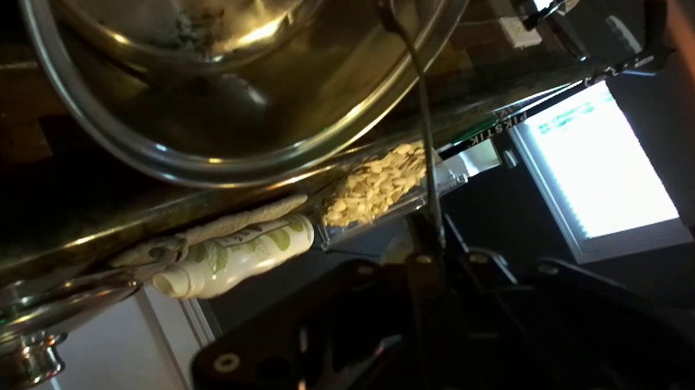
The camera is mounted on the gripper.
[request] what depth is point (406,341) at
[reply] 9.4 centimetres
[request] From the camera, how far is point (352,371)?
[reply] 11.0 centimetres
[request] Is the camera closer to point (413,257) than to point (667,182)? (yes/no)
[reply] yes
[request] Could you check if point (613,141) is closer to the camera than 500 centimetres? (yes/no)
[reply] yes
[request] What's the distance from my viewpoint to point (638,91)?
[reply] 204.5 centimetres
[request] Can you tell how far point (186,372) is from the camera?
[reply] 8.0 centimetres
